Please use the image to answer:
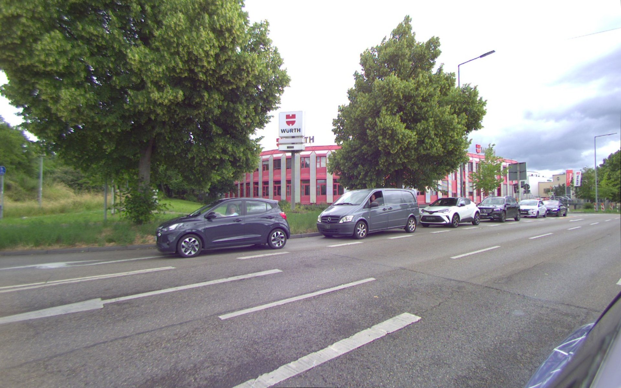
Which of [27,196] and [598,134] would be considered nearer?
[27,196]

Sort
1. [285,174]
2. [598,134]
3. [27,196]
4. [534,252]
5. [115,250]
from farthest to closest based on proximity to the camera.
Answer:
[598,134], [285,174], [27,196], [115,250], [534,252]

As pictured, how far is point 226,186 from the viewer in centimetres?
4455

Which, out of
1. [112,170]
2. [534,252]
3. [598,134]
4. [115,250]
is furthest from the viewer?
[598,134]

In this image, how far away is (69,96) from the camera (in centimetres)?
854

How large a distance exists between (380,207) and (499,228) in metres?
6.34

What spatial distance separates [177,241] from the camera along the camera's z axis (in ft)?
27.0

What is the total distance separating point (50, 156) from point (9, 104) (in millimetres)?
2285

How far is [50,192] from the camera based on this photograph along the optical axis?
25282mm

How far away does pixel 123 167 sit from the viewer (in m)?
12.1

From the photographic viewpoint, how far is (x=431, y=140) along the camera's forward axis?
1686 cm

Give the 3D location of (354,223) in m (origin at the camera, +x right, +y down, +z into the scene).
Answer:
(1.69, 1.13, 11.20)

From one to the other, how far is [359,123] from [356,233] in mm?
9538

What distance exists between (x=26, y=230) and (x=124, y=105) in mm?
4917

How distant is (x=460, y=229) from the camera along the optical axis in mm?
14130

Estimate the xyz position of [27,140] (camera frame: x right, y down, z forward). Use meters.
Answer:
(-8.97, -1.53, 10.31)

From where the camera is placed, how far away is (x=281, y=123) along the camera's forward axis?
1073 inches

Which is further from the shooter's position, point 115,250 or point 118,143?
point 118,143

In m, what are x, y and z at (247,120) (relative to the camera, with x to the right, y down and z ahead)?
(-2.09, -2.39, 11.42)

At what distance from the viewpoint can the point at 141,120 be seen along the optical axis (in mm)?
10407

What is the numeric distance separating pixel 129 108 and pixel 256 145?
461 centimetres

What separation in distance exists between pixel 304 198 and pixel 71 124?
31.5m

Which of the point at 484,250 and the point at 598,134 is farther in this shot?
the point at 598,134
